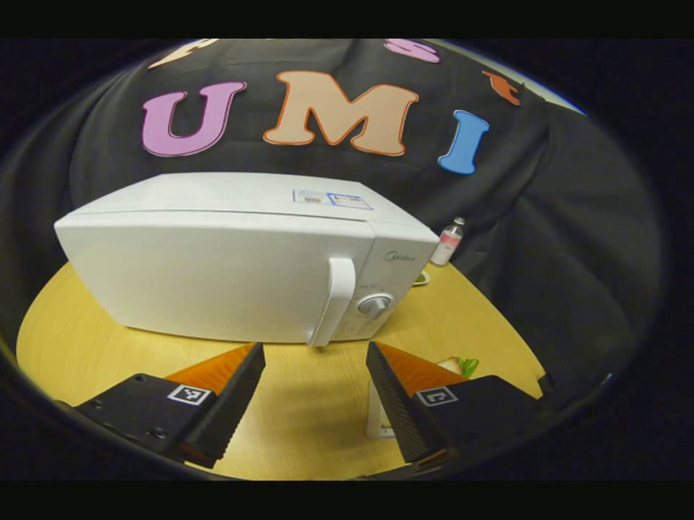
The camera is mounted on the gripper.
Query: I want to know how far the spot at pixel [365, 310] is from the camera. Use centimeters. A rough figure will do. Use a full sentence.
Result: Looking through the camera, the spot at pixel [365, 310] is about 26 cm away.
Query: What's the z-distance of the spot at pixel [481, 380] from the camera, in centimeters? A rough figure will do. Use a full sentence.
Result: Measured from the camera, the spot at pixel [481, 380] is 8 cm away.
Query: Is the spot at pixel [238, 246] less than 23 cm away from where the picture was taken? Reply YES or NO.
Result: YES.
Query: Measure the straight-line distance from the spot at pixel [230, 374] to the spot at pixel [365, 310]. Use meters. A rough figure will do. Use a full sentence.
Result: Measured in 3D, the distance from the spot at pixel [230, 374] to the spot at pixel [365, 310] is 0.19 m.
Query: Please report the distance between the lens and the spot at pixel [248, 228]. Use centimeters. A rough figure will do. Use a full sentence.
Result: From the lens, the spot at pixel [248, 228] is about 17 cm away.
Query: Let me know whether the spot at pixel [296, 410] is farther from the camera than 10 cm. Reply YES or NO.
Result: YES.
